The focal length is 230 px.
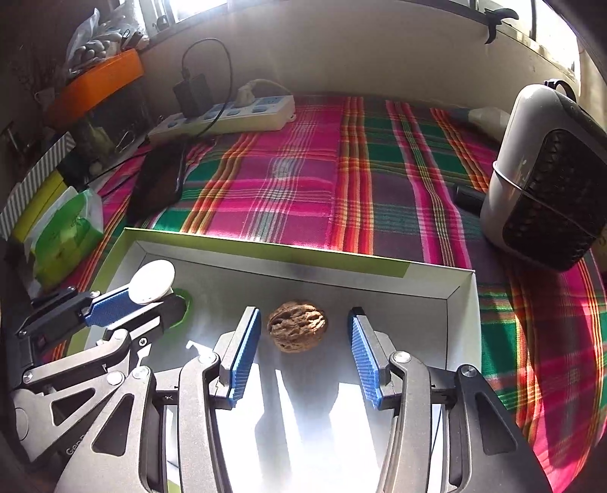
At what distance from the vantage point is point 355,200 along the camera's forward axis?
0.599 feet

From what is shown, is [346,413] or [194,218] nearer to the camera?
[346,413]

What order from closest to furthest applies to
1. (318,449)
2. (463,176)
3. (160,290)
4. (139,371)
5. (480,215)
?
(139,371) → (318,449) → (160,290) → (480,215) → (463,176)

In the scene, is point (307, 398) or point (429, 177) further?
point (429, 177)

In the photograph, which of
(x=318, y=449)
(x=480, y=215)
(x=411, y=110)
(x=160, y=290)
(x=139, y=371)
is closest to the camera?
(x=139, y=371)

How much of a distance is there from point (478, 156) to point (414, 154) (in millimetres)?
99

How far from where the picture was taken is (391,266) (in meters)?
0.11

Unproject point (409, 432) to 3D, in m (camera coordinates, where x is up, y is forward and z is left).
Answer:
(-0.048, 0.044, -0.029)

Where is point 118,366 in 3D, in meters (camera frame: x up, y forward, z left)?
(-0.049, 0.070, 0.080)

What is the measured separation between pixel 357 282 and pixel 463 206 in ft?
0.42

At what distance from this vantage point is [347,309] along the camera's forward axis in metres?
0.13

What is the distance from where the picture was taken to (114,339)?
0.08 meters

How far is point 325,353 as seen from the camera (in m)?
0.12

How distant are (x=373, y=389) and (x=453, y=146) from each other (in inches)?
11.45

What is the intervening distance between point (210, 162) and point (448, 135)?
1.019ft

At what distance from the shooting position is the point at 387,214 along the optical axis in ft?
0.56

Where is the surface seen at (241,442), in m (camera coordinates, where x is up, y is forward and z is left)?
(-0.103, 0.094, 0.033)

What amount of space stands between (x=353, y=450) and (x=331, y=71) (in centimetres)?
47.3

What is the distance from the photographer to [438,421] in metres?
0.09

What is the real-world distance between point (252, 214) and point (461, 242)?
0.17 m

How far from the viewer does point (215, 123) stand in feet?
0.90

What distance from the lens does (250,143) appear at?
0.25 meters

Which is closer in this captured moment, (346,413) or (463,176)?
(346,413)
